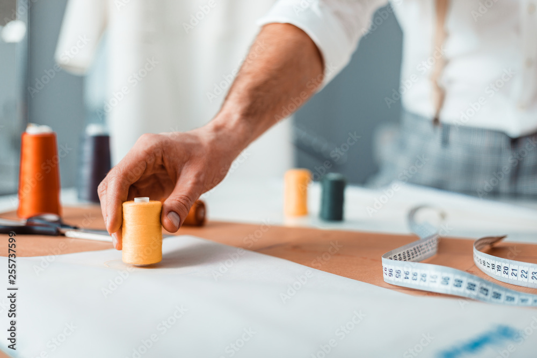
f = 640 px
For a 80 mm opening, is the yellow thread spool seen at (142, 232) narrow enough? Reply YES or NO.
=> YES
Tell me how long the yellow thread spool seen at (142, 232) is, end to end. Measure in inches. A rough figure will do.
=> 2 in
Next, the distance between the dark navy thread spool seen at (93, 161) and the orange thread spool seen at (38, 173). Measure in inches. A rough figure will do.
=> 5 in
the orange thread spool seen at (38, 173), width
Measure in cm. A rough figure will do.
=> 5 cm
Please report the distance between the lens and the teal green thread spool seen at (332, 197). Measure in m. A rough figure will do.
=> 0.82 m
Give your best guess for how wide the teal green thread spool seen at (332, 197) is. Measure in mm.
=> 30 mm
